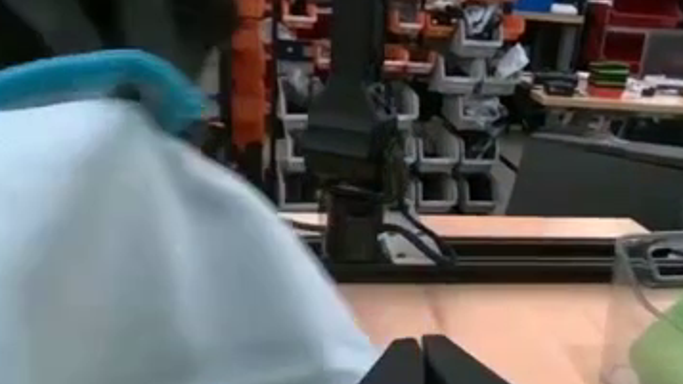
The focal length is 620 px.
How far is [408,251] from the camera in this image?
0.620m

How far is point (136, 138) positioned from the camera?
4.63 inches

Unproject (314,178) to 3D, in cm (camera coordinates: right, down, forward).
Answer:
(-2.4, -1.1, 56.9)

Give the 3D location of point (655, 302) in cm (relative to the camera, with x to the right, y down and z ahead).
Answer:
(22.8, 8.0, 43.7)

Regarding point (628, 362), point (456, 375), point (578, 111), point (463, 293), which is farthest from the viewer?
point (578, 111)

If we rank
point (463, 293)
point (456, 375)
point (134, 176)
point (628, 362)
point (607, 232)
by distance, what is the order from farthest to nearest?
1. point (607, 232)
2. point (463, 293)
3. point (628, 362)
4. point (134, 176)
5. point (456, 375)

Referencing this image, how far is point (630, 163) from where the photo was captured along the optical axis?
1.921m

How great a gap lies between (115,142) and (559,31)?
14.797 feet

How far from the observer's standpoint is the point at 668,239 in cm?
45.3

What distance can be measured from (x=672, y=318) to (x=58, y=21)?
0.407 metres

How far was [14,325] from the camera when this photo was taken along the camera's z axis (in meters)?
0.091

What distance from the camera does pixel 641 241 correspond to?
0.446 metres

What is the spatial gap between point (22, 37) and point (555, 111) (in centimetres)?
228.7

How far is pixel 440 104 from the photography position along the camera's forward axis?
237.4 cm

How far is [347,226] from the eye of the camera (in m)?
0.584

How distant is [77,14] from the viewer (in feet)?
0.544

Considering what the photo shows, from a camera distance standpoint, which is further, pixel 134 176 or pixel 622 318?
pixel 622 318

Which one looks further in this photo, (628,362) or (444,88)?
(444,88)

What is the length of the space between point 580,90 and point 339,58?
2010 millimetres

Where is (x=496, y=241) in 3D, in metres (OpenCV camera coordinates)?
(0.164, 0.053, 0.651)

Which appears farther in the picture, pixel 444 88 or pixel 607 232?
pixel 444 88

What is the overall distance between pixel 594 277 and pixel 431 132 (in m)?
1.831

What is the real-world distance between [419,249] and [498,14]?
188.0cm
